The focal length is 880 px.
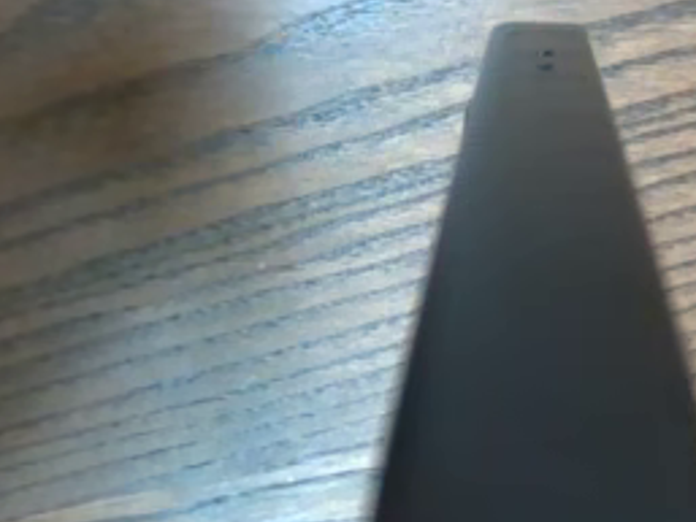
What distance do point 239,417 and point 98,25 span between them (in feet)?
0.301

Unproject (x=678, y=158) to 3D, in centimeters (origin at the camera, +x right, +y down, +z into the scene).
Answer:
(8.2, -2.6, 21.3)

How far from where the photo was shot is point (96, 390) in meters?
0.205

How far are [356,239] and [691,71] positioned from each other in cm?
8.9

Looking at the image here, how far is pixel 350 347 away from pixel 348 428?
23 millimetres

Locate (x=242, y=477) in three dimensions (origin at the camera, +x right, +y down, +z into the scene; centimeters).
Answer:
(-2.6, 5.4, 22.1)

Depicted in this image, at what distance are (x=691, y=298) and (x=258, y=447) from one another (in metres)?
0.121

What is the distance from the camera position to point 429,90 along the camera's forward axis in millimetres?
196

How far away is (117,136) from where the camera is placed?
0.187 metres

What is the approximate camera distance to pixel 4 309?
0.640ft

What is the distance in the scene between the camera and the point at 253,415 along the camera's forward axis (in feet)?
0.706

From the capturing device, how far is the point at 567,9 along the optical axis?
0.195m

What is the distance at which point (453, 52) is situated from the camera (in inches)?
7.63

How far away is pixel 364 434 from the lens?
224mm

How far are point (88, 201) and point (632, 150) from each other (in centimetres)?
12.3

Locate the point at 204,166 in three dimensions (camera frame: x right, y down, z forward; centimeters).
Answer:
(-2.9, -1.9, 19.2)

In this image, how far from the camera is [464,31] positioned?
19.3cm
